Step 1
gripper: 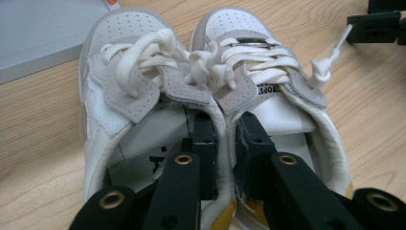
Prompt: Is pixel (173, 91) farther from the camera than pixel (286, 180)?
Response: yep

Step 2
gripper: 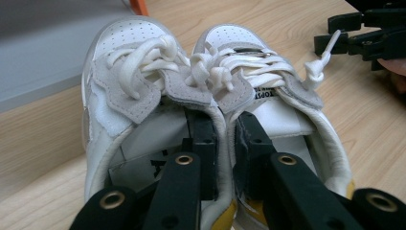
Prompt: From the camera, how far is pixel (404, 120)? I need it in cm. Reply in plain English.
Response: Looking through the camera, pixel (404, 120) is about 25.7 centimetres away.

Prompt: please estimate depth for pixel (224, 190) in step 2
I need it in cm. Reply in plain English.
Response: The distance between the lens and pixel (224, 190) in step 2 is 8.7 centimetres.

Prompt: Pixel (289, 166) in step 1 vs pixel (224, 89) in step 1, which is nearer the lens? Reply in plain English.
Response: Of pixel (289, 166) in step 1 and pixel (224, 89) in step 1, nearest the camera position is pixel (289, 166) in step 1.

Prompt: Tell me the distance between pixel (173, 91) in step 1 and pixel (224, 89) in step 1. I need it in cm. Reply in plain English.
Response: The actual distance between pixel (173, 91) in step 1 and pixel (224, 89) in step 1 is close to 2.6 centimetres.

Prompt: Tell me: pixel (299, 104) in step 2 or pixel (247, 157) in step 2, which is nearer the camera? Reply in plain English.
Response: Comparing pixel (299, 104) in step 2 with pixel (247, 157) in step 2, the nearer to the camera is pixel (247, 157) in step 2.

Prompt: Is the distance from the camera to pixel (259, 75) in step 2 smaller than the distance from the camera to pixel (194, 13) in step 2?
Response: yep

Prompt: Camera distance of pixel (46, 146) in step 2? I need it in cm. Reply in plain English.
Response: The distance between the lens and pixel (46, 146) in step 2 is 17.0 centimetres.

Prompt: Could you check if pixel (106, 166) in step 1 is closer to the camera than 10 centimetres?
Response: yep

